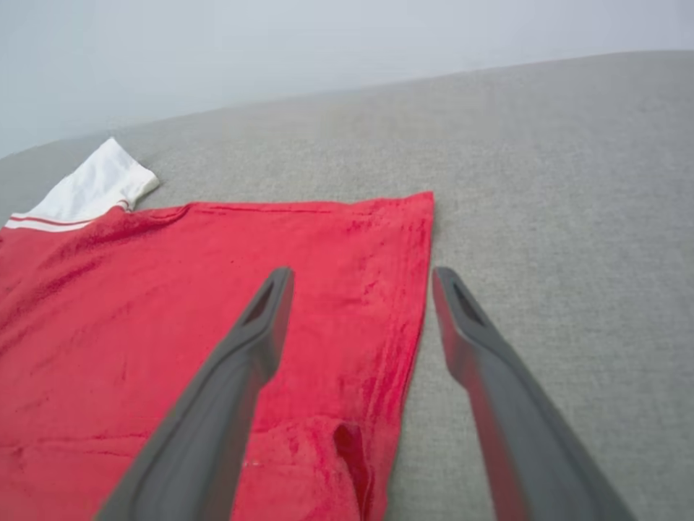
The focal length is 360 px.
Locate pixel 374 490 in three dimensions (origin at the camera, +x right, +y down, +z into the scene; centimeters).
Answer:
(1.2, 10.1, 15.3)

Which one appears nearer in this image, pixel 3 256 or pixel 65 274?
pixel 65 274

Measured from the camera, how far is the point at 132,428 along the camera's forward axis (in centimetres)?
20.2

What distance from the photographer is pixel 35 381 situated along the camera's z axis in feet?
0.769

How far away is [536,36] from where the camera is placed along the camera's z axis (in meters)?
0.484

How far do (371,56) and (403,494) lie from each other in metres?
0.569

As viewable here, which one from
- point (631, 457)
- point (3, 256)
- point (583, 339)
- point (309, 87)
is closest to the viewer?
point (631, 457)

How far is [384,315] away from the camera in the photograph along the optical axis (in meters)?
0.201

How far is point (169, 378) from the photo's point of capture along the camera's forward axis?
21.2 centimetres

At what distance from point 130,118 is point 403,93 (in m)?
0.578

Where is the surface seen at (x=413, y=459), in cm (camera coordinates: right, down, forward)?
(3.1, 9.3, 16.3)

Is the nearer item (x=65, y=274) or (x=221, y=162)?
(x=65, y=274)

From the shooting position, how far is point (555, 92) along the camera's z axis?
312 mm

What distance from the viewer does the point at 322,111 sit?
1.255 feet

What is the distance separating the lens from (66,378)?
0.755 feet

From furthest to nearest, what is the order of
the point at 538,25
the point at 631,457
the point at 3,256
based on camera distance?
the point at 538,25
the point at 3,256
the point at 631,457

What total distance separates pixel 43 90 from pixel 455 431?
0.903m

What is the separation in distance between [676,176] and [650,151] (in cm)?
2.9

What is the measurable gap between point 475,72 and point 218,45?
0.411 metres

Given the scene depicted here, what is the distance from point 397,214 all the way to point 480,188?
6.4 centimetres

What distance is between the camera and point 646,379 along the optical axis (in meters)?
0.158

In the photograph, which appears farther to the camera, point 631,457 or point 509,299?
point 509,299

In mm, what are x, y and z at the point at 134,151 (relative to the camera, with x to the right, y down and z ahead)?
(-256, -131, 425)
